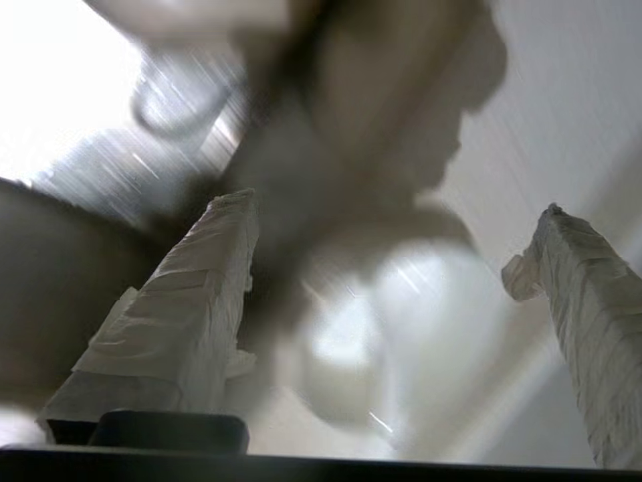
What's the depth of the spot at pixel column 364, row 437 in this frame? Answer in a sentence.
The distance between the lens and the spot at pixel column 364, row 437 is 30.3 centimeters.

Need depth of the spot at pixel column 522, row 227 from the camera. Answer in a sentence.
Along the camera's viewing axis, the spot at pixel column 522, row 227 is 27.8 centimeters out.

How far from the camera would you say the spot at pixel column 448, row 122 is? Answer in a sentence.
From the lens, the spot at pixel column 448, row 122 is about 24.0 centimeters away.

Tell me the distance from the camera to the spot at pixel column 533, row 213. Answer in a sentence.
Seen from the camera, the spot at pixel column 533, row 213 lies at a depth of 27.6 centimeters.

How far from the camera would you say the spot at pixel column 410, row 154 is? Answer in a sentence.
The spot at pixel column 410, row 154 has a depth from the camera of 24.4 centimeters.

